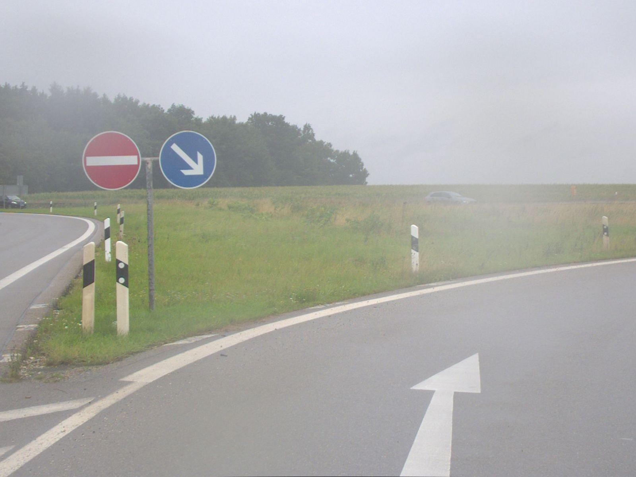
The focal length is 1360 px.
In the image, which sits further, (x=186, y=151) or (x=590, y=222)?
(x=590, y=222)

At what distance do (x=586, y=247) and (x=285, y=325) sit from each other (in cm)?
2054

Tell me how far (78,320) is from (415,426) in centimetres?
850

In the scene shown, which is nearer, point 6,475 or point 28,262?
point 6,475

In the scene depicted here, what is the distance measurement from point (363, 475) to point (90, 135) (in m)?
10.4

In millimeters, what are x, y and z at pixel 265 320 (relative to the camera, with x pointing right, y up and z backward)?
(-669, -1032, -17325)

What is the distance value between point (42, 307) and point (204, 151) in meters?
2.86

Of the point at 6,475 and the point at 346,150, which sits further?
the point at 346,150

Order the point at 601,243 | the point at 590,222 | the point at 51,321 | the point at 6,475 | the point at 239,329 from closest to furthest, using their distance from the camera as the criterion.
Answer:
the point at 6,475 → the point at 239,329 → the point at 51,321 → the point at 601,243 → the point at 590,222

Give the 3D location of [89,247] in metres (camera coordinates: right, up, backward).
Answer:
(-2.90, -0.11, -17.31)

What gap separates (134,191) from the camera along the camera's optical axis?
57.4 feet

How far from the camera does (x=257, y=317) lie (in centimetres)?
1698

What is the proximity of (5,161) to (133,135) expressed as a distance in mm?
1630

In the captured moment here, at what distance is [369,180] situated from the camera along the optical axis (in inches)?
690

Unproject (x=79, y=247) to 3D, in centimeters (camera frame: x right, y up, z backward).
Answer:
(-302, -11, -1729)

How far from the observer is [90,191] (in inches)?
682

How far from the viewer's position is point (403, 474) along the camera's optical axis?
25.6ft

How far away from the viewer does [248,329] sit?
611 inches

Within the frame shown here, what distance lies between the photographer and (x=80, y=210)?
17.3 metres

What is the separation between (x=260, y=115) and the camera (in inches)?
690

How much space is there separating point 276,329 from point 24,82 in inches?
182

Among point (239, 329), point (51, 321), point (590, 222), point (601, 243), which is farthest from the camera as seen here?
point (590, 222)

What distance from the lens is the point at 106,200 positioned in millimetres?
17617
